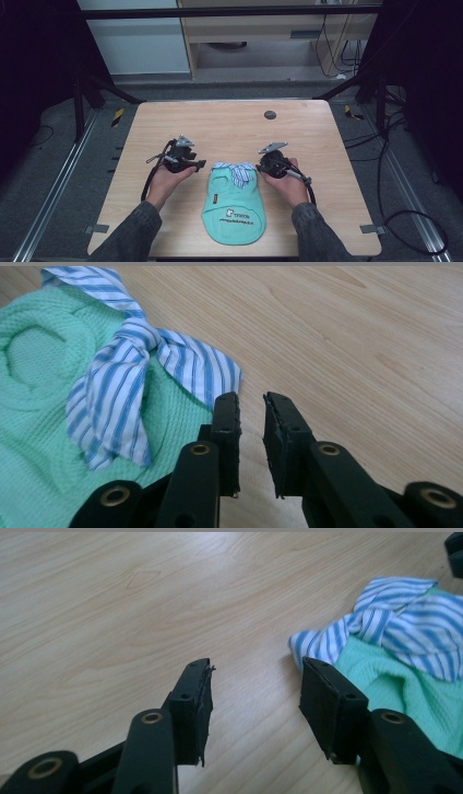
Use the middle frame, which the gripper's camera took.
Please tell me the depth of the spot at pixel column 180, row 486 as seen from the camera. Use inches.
Depth: 2.1 in.

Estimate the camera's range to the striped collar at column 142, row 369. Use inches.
The camera is 3.8 in from the striped collar at column 142, row 369.

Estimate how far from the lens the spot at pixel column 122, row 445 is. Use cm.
11.3 cm.

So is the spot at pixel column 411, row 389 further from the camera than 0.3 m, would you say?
Nope.

